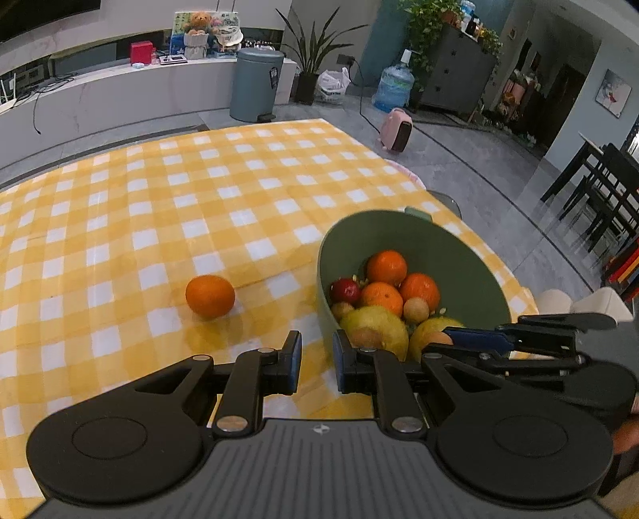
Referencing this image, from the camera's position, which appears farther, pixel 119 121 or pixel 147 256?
pixel 119 121

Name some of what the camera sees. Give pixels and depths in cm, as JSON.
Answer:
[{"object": "pink heater", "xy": [396, 130], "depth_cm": 147.6}, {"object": "bowl", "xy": [419, 236], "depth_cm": 31.9}, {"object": "loose orange", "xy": [210, 295], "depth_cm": 24.2}]

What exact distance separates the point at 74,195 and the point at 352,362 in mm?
444

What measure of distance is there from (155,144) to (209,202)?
20.1cm

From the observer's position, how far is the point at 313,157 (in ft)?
1.648

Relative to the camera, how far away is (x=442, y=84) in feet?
7.467

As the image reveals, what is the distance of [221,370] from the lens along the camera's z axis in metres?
0.097

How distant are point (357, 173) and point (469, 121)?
3.477 m

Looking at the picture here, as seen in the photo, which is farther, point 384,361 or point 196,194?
point 196,194

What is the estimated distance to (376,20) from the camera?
1.750 meters

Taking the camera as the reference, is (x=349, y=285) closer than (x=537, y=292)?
Yes

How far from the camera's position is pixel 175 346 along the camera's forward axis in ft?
0.765

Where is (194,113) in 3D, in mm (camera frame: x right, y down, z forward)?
(-729, -883, 1436)

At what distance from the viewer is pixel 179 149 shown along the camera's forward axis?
1.421 feet

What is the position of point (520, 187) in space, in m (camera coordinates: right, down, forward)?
(1.657, -0.662, 2.014)

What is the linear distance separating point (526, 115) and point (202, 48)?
5.132 meters

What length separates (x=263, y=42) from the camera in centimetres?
152.8

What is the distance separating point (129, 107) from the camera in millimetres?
1158
